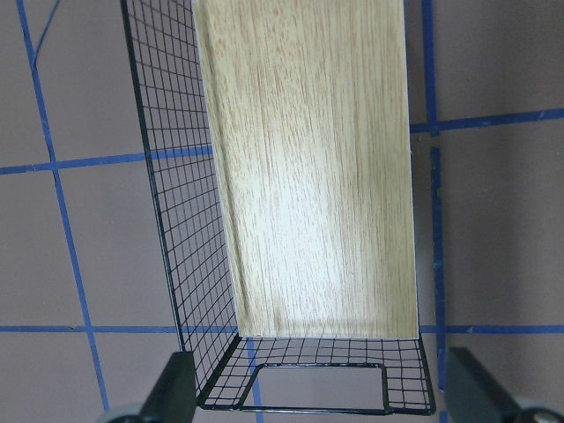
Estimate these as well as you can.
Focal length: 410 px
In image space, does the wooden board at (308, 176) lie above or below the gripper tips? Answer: Above.
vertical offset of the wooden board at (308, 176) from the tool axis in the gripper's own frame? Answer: Up by 6.8 cm.
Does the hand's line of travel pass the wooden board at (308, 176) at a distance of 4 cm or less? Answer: No.
